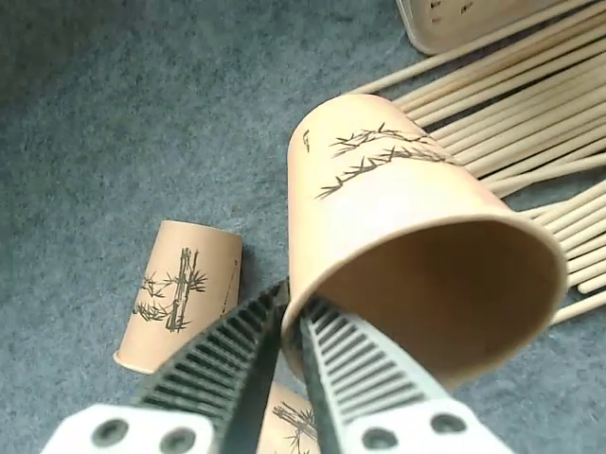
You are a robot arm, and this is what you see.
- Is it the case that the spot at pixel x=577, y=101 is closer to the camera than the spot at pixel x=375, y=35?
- Yes.
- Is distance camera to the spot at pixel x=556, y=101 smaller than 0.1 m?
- No.
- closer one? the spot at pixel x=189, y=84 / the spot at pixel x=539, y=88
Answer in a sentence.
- Looking at the spot at pixel x=189, y=84 and the spot at pixel x=539, y=88, the camera sits closer to the spot at pixel x=539, y=88.
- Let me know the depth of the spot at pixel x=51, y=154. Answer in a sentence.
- The camera's distance to the spot at pixel x=51, y=154 comes out to 0.362 m.
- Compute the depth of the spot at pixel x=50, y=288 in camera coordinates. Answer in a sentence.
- Seen from the camera, the spot at pixel x=50, y=288 lies at a depth of 0.352 m.
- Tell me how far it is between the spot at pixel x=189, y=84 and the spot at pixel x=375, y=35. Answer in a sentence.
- The Euclidean distance from the spot at pixel x=189, y=84 to the spot at pixel x=375, y=35 measures 0.139 m.
